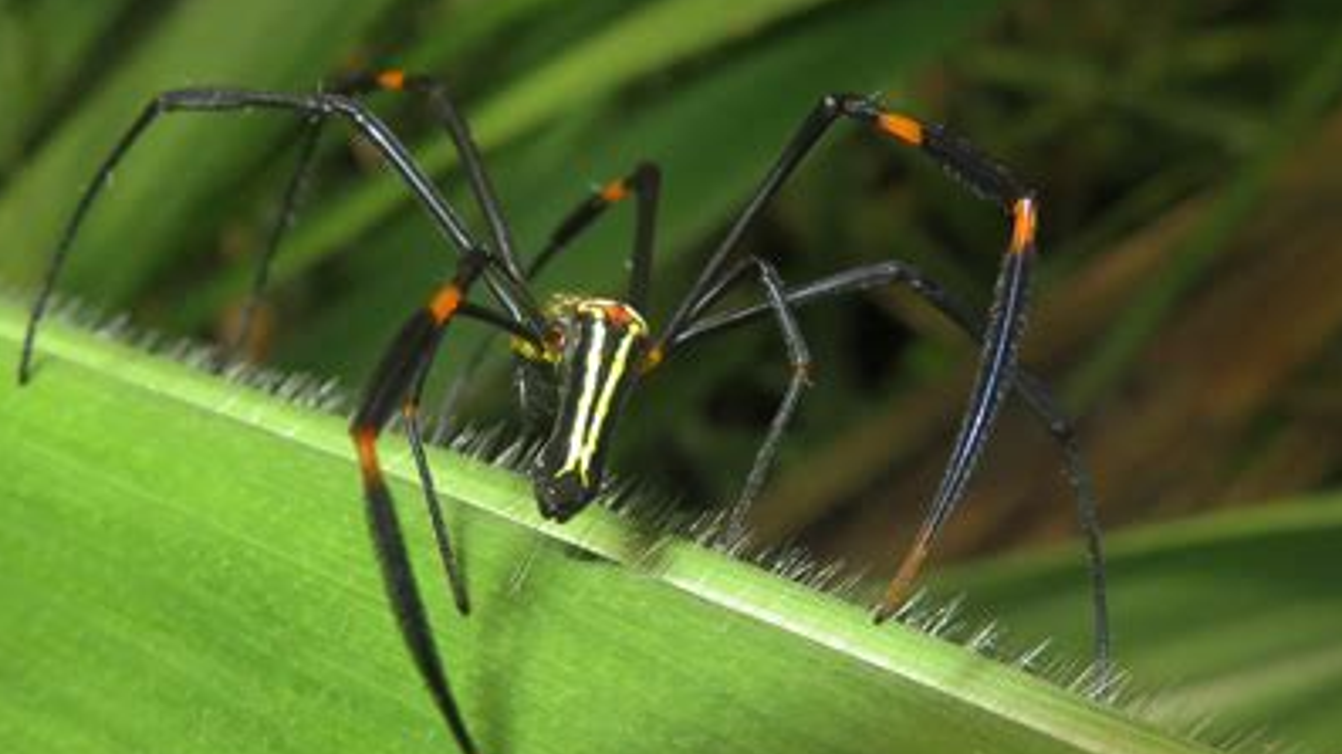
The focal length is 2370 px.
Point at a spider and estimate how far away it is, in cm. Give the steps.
Location: (620, 333)
Edge pixels: (52, 272), (1056, 404)
Size in the image = sqrt((1056 - 52)^2 + (404 - 272)^2) = 1013 px
Physical size: about 7.5 cm
Depth = focal length * physical size / size in the image = 2370 * 7.5 / 1013 = 17.5 cm
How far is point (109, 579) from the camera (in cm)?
14.6
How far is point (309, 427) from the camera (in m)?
0.148
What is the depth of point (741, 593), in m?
0.134
